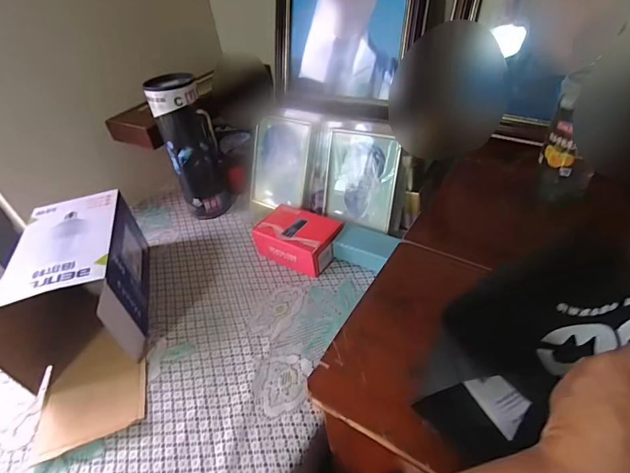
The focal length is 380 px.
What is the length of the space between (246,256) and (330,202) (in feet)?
0.633

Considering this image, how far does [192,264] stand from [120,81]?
22.40 inches

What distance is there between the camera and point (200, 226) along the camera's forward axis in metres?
0.822

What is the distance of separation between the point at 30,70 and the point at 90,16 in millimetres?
189

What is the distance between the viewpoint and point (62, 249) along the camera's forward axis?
0.566 m

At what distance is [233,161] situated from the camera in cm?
101.4

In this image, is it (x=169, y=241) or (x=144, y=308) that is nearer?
(x=144, y=308)

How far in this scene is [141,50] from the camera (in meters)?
1.078

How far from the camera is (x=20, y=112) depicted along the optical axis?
2.488ft

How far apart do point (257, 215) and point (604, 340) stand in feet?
2.107

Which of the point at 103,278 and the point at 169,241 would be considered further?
the point at 169,241

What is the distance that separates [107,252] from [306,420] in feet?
1.213

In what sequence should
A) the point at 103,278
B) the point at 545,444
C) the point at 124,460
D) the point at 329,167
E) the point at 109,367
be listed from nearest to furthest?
the point at 545,444
the point at 124,460
the point at 103,278
the point at 109,367
the point at 329,167

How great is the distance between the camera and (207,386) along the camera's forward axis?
52.4 centimetres

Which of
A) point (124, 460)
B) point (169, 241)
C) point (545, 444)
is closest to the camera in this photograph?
point (545, 444)

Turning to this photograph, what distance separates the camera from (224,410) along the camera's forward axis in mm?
491

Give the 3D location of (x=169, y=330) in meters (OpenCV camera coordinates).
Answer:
(-0.233, 0.150, 0.607)

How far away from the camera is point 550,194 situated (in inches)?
19.59

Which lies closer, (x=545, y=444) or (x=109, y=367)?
(x=545, y=444)

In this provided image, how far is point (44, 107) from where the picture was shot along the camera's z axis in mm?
795

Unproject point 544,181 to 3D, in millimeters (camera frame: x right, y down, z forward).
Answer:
(304, -73, 491)

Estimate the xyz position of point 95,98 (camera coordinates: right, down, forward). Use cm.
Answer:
(-51.8, -32.4, 89.9)

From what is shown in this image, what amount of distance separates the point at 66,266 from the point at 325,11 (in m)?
0.648
